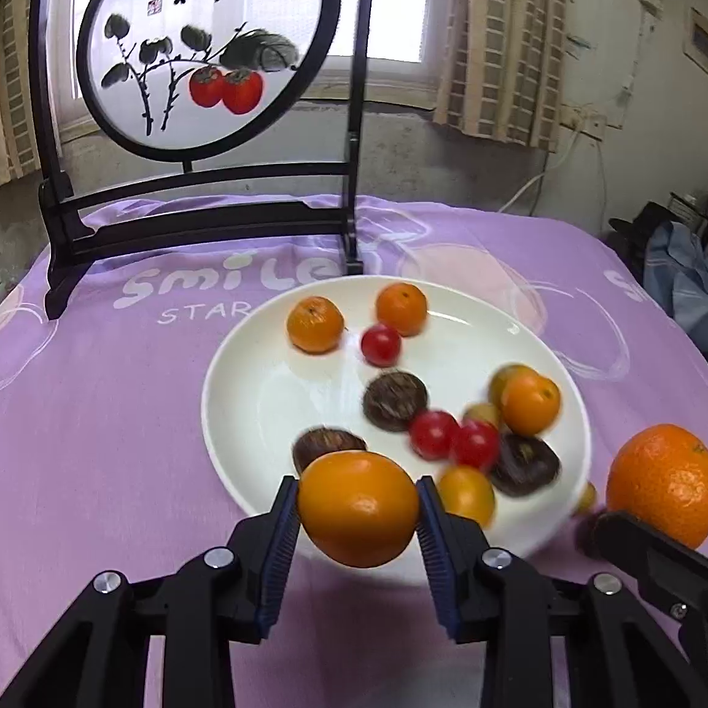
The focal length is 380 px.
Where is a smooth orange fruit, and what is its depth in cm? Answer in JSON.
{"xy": [358, 509], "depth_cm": 10.0}
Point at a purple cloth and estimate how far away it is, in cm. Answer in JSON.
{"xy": [54, 432], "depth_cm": 21.9}
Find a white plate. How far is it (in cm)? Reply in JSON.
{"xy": [251, 408], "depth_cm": 24.2}
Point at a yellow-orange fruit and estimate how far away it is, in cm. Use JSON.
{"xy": [466, 494], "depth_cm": 17.6}
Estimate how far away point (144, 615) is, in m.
0.062
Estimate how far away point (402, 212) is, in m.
0.474
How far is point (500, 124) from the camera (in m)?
0.652
